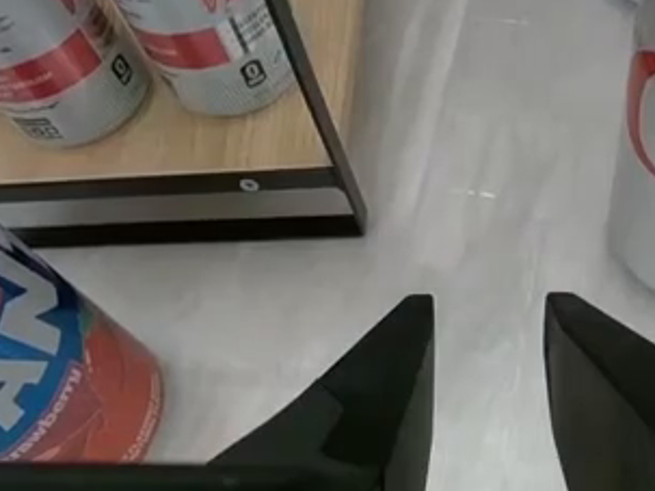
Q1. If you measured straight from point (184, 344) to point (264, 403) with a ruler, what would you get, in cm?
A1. 4.3cm.

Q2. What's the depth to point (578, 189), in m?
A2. 0.273m.

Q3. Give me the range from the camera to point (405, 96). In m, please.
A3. 0.320m.

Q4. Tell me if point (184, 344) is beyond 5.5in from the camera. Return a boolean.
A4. True

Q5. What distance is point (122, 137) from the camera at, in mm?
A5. 283mm.

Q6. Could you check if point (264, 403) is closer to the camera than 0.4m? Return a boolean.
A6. True

